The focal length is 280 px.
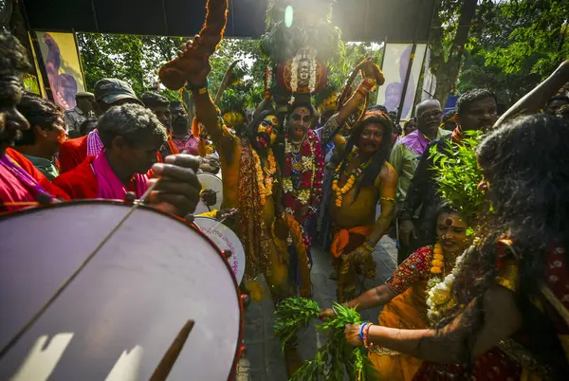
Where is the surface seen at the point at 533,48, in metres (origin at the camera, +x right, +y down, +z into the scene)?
(8.92, -5.08, 10.14)

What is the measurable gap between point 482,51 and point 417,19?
104 inches

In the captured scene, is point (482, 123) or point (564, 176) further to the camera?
point (482, 123)

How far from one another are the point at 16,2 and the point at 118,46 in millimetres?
11525

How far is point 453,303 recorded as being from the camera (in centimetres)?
162

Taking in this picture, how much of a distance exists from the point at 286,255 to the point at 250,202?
0.76m

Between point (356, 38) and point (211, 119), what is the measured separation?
262 inches

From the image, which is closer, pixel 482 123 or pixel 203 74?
pixel 203 74

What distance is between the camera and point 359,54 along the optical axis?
15.5 meters

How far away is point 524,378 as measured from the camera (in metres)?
1.42

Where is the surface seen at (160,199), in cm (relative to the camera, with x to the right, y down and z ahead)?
(-57, 4, 130)

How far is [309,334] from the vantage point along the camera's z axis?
10.9 feet

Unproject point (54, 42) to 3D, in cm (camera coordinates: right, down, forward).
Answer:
(-538, -347, 661)

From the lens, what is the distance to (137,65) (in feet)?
55.4

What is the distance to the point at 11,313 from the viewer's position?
0.71 meters

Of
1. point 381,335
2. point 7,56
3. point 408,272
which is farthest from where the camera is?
point 408,272

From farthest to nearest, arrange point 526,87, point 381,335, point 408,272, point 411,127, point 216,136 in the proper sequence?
point 526,87 > point 411,127 > point 216,136 > point 408,272 > point 381,335

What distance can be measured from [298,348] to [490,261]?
244cm

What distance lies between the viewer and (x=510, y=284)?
115 centimetres

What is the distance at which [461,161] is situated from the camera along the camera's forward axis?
1996 mm

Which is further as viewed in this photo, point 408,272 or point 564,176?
point 408,272

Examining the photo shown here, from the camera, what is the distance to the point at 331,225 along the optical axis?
4031mm

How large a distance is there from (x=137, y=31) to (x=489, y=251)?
337 inches
